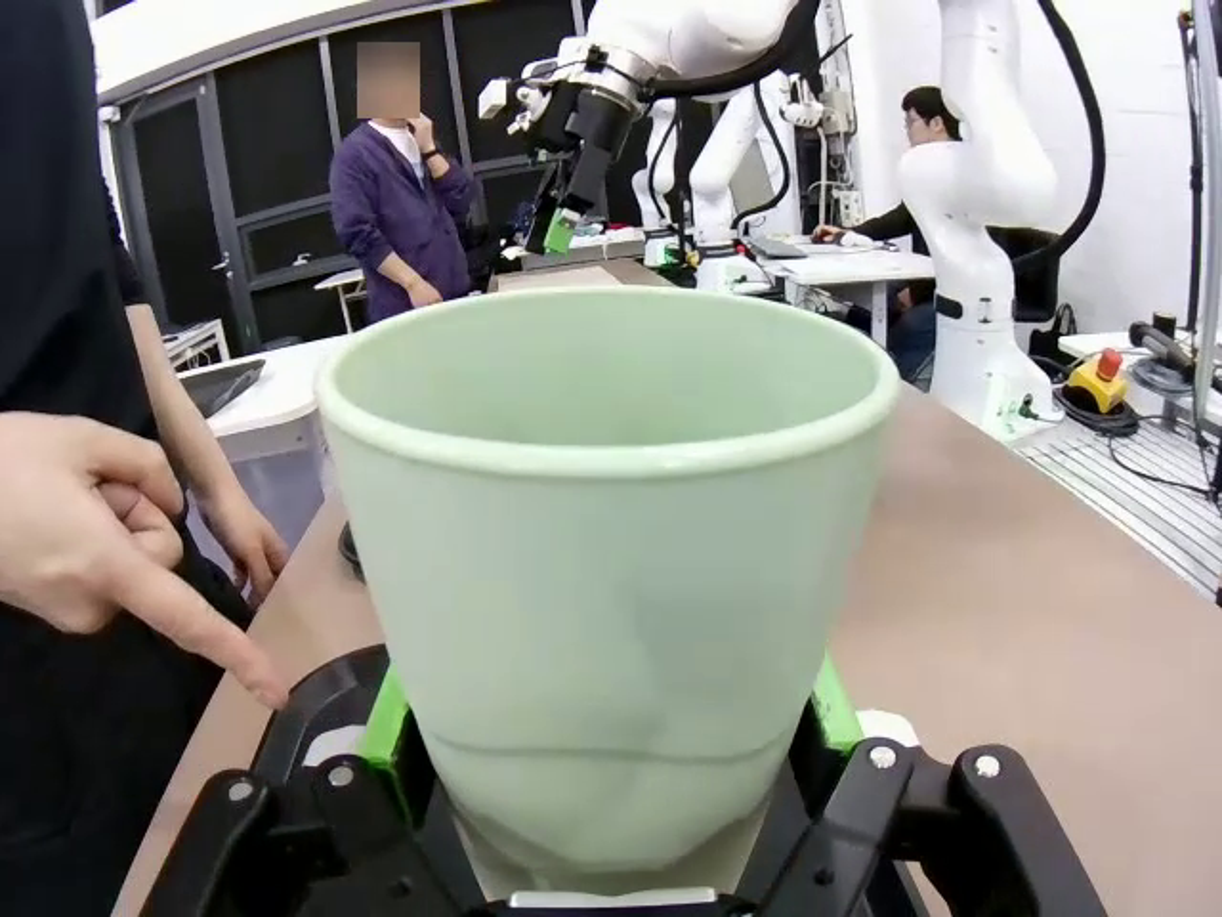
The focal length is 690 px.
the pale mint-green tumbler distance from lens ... 65 mm
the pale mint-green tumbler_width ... 66 mm
